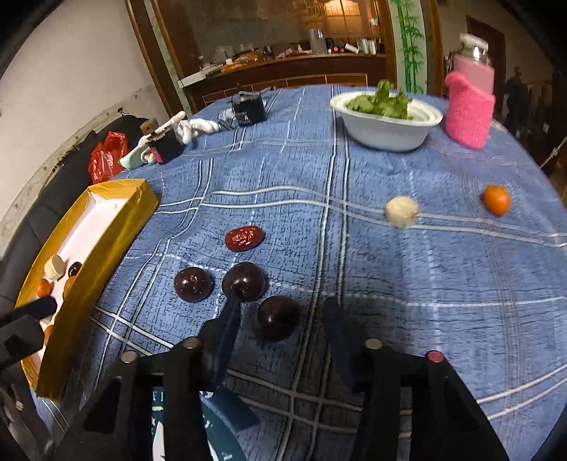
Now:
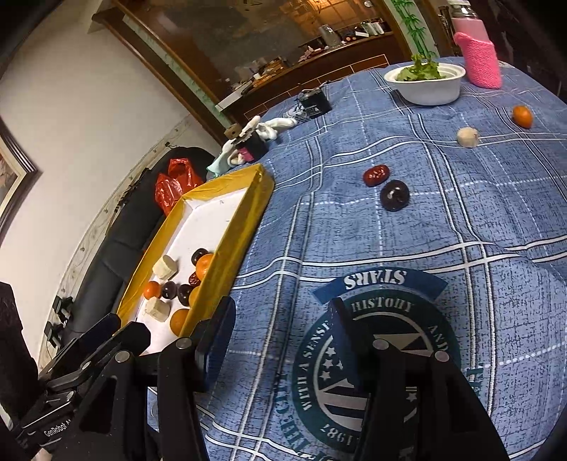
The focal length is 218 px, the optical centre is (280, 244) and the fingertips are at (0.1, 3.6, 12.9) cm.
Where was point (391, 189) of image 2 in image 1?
[237, 278]
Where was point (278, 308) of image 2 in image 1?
[102, 367]
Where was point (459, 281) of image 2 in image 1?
[275, 426]
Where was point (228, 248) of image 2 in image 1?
[86, 280]
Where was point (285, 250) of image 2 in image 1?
[119, 308]
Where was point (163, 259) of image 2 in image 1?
[53, 259]
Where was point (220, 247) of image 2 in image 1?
[79, 277]
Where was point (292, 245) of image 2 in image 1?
[127, 304]
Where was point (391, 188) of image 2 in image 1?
[236, 276]
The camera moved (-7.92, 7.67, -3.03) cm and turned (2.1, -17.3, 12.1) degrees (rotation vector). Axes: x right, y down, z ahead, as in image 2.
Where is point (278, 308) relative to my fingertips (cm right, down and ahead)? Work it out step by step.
Match in image 1: (102, 367)
Lens distortion: too large to triangulate
Depth ≈ 17.0 cm
Right of the camera = (x − centre x) × depth ÷ focal length = (278 − 280) × 17.0 ÷ 218 = -0.2 cm
Down from the camera = (y − centre y) × depth ÷ focal length = (308 − 244) × 17.0 ÷ 218 = 5.0 cm
From the fingertips = (right, down, depth) − fingertips = (-0.2, 5.0, 17.0) − (0.1, 3.6, 12.9) = (-0.3, 1.4, 4.1) cm
Between the fingers? no
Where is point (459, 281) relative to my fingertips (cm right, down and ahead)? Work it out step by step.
Match in image 1: (275, 426)
Lens distortion: too large to triangulate
Depth ≈ 11.2 cm
Right of the camera ≈ 12.5 cm
Down from the camera ≈ 2.5 cm
From the fingertips = (right, down, depth) − fingertips = (12.5, 2.5, 11.2) − (0.1, 3.6, 12.9) = (12.4, -1.1, -1.7) cm
Between the fingers? no
